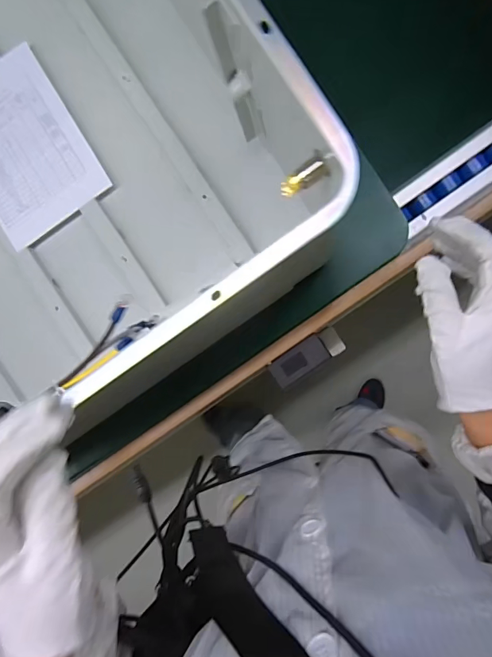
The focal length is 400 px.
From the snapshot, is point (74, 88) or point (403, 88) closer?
point (74, 88)

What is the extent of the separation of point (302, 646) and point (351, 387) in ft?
3.486

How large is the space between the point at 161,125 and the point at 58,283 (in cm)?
23.7

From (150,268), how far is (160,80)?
226 millimetres

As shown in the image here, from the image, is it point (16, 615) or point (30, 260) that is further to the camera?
point (30, 260)

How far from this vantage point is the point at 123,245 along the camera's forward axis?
535mm

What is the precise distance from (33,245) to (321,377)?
901mm

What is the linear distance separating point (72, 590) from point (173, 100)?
1.727 ft

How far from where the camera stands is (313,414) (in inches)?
49.20

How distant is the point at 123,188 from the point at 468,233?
1.373 ft

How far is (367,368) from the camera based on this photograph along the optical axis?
1.214m

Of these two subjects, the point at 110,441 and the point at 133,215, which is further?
the point at 110,441

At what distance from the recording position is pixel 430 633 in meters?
0.198

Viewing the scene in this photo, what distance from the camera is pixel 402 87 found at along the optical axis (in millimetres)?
973

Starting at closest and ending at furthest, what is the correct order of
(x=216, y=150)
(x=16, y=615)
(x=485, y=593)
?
(x=16, y=615), (x=485, y=593), (x=216, y=150)

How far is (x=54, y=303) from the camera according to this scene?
0.556 m

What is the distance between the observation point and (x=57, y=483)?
20.4 centimetres

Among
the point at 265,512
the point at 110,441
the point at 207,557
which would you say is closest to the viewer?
the point at 207,557

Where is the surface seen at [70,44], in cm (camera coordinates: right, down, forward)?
(-20.9, -33.8, 55.5)

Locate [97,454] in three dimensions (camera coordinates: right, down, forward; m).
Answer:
(-0.213, 0.191, 0.588)

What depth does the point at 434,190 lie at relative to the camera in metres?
0.531

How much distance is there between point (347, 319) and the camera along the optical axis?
3.986 feet

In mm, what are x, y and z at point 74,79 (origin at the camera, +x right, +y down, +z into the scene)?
(-206, -298, 554)
